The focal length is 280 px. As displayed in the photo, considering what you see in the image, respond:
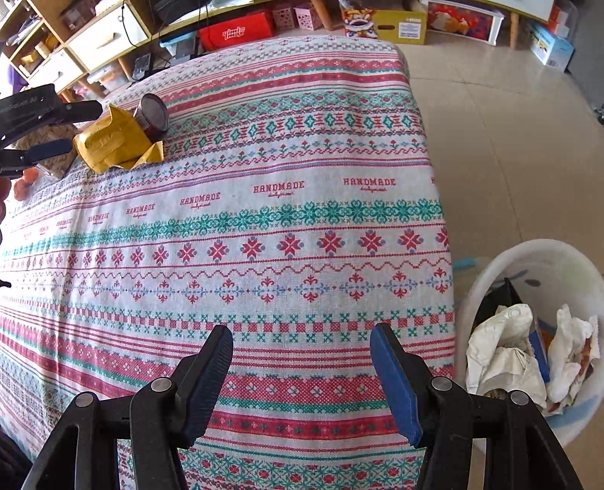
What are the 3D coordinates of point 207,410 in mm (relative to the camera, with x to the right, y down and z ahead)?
(-26, 42, 64)

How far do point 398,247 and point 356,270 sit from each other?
0.034m

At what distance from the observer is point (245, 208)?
215mm

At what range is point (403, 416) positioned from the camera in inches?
2.38

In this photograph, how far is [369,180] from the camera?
0.207m

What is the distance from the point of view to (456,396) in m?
0.056

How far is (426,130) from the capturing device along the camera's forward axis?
22.98 inches

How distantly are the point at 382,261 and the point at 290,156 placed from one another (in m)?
0.113

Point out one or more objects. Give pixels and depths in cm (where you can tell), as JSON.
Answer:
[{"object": "can", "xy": [152, 114], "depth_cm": 24.5}, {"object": "white bin", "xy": [555, 264]}, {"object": "yellow wrapper", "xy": [113, 141], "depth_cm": 22.6}]

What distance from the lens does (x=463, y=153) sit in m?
0.549

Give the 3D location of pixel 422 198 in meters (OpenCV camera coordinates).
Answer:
(0.090, -0.042, 0.198)

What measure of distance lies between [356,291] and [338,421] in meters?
0.087

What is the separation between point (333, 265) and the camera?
187 mm

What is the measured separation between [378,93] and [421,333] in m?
0.224

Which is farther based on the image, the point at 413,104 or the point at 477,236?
the point at 477,236

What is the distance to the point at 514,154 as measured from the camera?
52.5 cm

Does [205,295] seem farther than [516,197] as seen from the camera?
No
